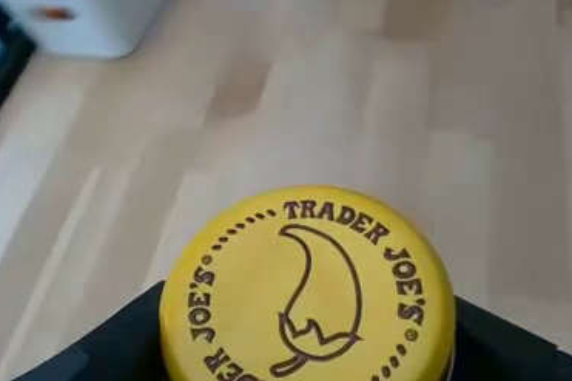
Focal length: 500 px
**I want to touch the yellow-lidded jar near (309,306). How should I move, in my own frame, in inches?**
right: 0.0 / up: 0.7 / back: 1.2

